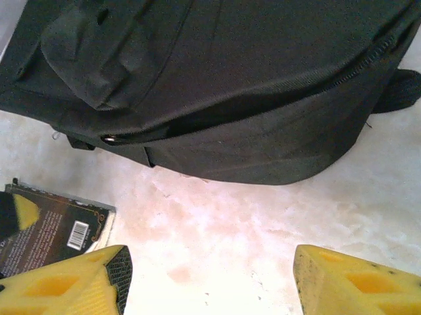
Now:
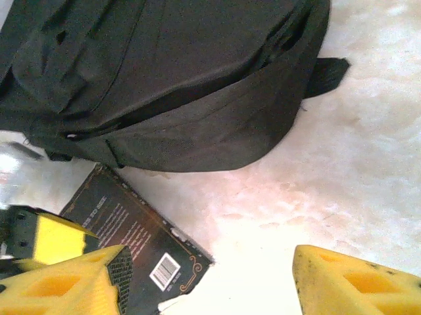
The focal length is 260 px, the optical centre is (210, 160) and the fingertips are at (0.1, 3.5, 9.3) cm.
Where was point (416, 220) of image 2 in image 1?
out of view
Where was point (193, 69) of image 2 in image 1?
[267, 71]
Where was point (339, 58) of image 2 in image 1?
[419, 72]
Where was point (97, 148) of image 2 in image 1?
[132, 150]
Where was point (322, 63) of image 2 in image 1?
[399, 76]
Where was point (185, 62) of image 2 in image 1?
[256, 62]
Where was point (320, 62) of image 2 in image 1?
[398, 74]
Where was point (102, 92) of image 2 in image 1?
[145, 87]
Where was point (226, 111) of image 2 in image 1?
[298, 125]
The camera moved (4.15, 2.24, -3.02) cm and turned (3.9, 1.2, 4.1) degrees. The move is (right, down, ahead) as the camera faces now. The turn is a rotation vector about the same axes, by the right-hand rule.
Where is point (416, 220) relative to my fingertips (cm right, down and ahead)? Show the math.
Match in image 1: out of view, so can't triangulate
Depth by eye ≈ 20.9 cm
Right of the camera ≈ 16.8 cm
Down from the camera ≈ 5.0 cm
From the fingertips = (right, down, depth) - fingertips = (16.8, 5.0, 20.9) - (0.1, 3.5, 9.3) = (16.7, 1.5, 11.6) cm
Is that point where the fingertips would close? no
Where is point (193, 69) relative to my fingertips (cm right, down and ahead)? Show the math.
Match in image 1: (267, 71)
Lens distortion: small
Without the rotation = (267, 71) rotated by (-3.9, -1.2, -4.1) degrees = (254, 87)
Parallax in x = 254 - 193 = 61 px
Pixels from centre = 254 - 210 = 44 px
Depth = (focal length × move right - pixels from centre × move ahead) / parallax = (260 × 4.15 - 44 × (-3.02)) / 61 = (1079 - (-132.88)) / 61 = 1211.88 / 61 = 19.9 cm
Right of the camera = (x - centre x) × depth / focal length = (193 - 210) × 19.9 / 260 = -1.3 cm
Down from the camera = (y - centre y) × depth / focal length = (69 - 160) × 19.9 / 260 = -7.0 cm
From the fingertips = (right, down, depth) - fingertips = (-1.3, -7.0, 19.9) - (0.1, 3.5, 9.3) = (-1.4, -10.5, 10.6) cm
Is that point where the fingertips would close? no
